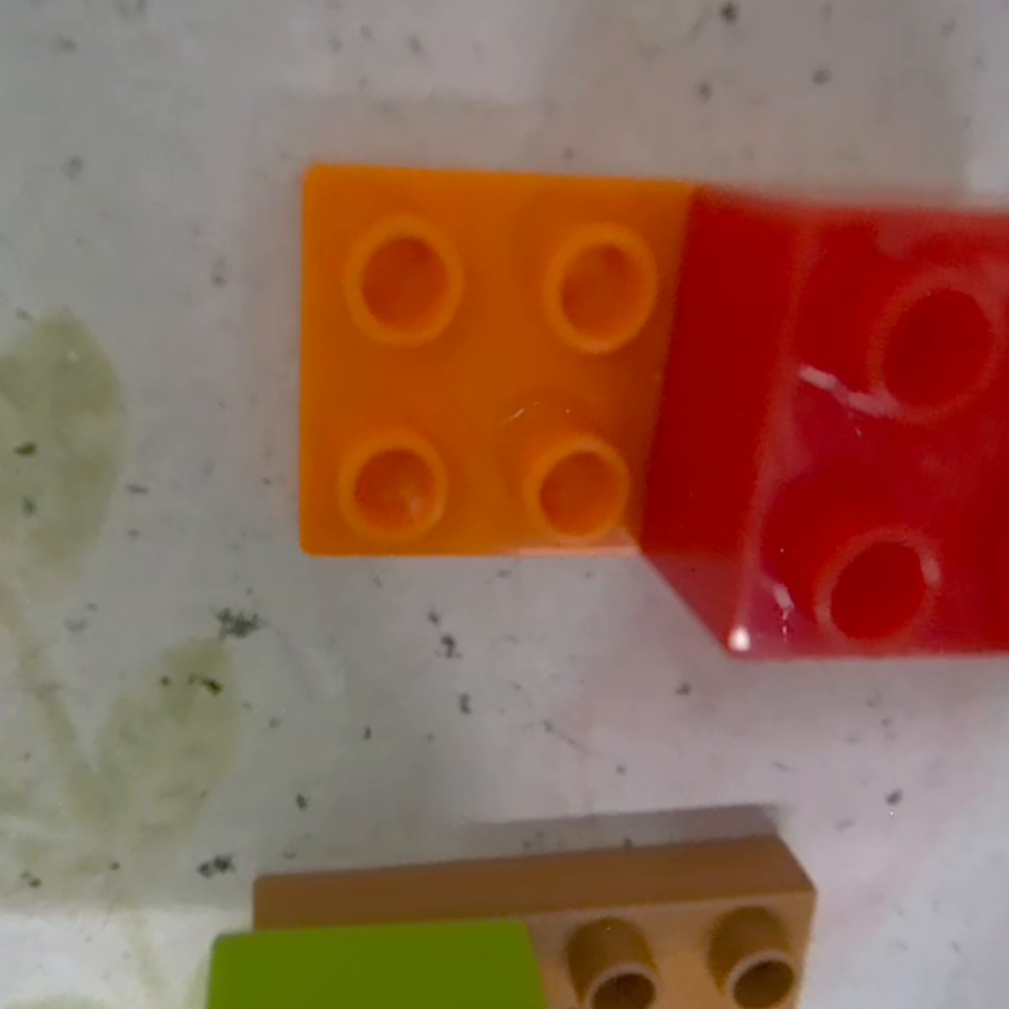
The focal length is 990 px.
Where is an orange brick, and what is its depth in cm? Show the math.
Pixel: (478, 288)
Edges: (302, 359), (663, 363)
Span in the image = √((663 − 302)² + (363 − 359)²) = 361 px
Actual span ≈ 3.1 cm
Distance = focal length × actual span / span in the image = 990 × 3.1 / 361 = 8.5 cm
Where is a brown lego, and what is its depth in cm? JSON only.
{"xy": [665, 929], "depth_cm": 11.1}
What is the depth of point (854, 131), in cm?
9.1
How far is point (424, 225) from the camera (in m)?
0.08
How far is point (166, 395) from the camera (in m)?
0.09
